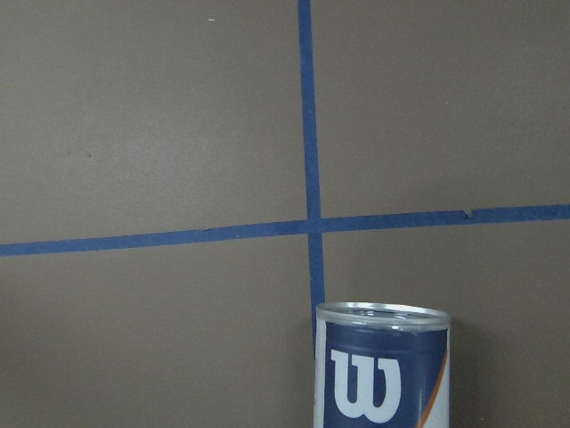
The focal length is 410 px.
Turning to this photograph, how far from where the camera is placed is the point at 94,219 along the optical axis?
1.105 feet

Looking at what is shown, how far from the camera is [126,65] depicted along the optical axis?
0.348 meters

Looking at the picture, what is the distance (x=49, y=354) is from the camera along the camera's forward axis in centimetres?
33.0

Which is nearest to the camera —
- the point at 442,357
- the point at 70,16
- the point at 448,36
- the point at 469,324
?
the point at 442,357

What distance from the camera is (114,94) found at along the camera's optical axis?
0.347 m

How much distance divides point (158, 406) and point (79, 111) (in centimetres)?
24.8

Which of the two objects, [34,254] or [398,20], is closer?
[398,20]

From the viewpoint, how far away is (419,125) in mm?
292

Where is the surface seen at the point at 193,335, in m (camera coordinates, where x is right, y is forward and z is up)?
(-0.068, 0.308, -0.089)

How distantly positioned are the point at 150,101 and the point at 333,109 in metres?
0.151

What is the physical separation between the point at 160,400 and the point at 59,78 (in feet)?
0.928

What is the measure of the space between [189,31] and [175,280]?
20.2 cm

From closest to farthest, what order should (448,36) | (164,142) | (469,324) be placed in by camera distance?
(469,324) < (448,36) < (164,142)

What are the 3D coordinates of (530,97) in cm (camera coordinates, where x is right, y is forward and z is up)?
(16.6, 27.9, 8.0)

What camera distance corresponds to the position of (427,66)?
29.7cm

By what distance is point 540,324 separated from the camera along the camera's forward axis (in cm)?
26.1

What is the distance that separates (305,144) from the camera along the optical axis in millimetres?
308

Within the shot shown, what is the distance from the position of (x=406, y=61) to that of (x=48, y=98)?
0.989ft

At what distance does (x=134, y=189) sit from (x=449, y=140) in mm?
241

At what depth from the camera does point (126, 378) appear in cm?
31.5

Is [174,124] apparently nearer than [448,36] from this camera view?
No

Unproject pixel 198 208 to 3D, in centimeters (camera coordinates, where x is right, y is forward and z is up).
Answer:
(-6.7, 32.0, 0.6)

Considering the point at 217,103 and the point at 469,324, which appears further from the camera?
the point at 217,103
